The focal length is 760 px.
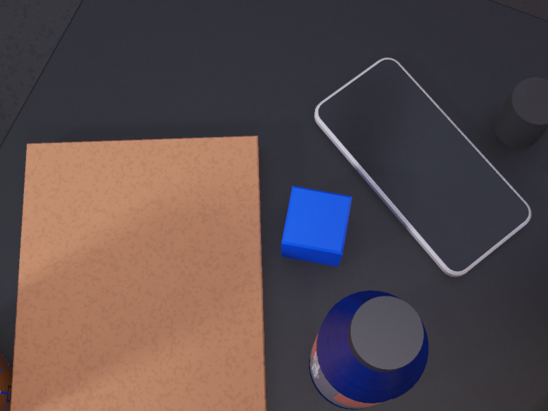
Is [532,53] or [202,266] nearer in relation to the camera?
[202,266]

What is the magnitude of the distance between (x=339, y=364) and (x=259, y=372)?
10.6 centimetres

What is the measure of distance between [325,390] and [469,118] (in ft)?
0.687

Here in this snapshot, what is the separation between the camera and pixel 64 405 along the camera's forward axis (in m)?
0.430

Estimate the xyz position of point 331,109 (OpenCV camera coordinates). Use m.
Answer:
(0.038, -0.063, 0.496)

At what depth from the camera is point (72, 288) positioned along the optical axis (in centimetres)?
45.0

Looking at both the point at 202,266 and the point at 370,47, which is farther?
the point at 370,47

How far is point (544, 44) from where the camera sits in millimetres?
518

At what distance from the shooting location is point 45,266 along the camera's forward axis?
1.489ft

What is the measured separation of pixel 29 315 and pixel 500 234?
288 millimetres

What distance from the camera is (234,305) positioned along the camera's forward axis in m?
0.447

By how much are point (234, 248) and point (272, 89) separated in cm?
11.9

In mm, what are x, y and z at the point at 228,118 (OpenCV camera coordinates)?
(-30, -57, 503)

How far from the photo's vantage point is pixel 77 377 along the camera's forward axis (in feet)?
1.427

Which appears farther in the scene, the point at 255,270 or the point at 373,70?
the point at 373,70

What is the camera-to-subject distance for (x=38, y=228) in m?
0.461

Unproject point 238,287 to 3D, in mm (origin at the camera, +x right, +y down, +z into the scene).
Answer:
(-21, 48, 450)

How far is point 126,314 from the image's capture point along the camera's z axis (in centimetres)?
44.5

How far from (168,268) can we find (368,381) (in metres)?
0.164

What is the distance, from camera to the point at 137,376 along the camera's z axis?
43.5 centimetres

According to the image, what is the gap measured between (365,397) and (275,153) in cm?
19.7
